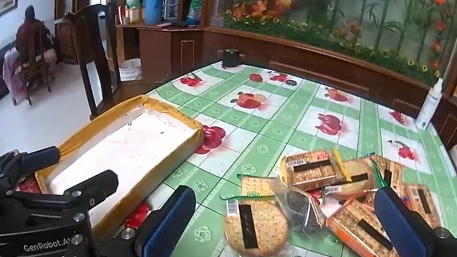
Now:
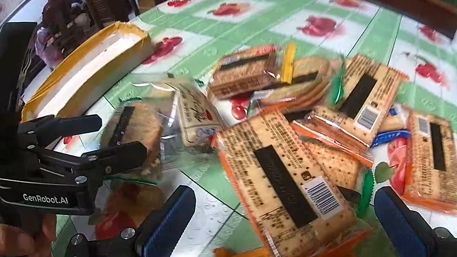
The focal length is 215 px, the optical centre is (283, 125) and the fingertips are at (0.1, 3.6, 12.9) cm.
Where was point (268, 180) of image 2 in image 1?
[369, 235]
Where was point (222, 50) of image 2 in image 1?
[272, 148]
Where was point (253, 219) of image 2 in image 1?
[370, 254]
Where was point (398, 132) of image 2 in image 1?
[403, 199]
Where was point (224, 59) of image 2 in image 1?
[290, 160]
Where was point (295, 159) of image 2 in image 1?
[375, 223]
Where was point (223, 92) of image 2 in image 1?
[304, 188]
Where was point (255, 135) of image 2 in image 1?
[352, 215]
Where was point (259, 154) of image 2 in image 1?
[360, 224]
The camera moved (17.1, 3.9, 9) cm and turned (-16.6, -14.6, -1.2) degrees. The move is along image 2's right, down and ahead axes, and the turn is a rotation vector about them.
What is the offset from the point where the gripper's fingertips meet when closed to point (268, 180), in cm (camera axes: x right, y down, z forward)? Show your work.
Match in image 1: (369, 235)
Lens distortion: too large to triangulate
Estimated depth ≈ 13.2 cm
Right of the camera = (x - centre x) · depth / focal length = (268 - 283) · 13.2 / 215 = -0.9 cm
Down from the camera = (y - centre y) · depth / focal length = (180 - 125) · 13.2 / 215 = 3.4 cm
Offset = (right, down, depth) - fingertips = (-0.9, 3.4, 13.2) - (0.1, 3.6, 12.9) = (-1.0, -0.2, 0.3) cm
Is that point where the fingertips would close? yes
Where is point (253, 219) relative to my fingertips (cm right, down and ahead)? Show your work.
Match in image 1: (370, 254)
Lens distortion: too large to triangulate
Estimated depth ≈ 11.8 cm
Right of the camera ≈ -1.8 cm
Down from the camera ≈ 5.6 cm
Offset = (right, down, depth) - fingertips = (-1.8, 5.6, 11.8) - (0.1, 3.6, 12.9) = (-1.9, 2.0, -1.1) cm
Is that point where the fingertips would close? maybe
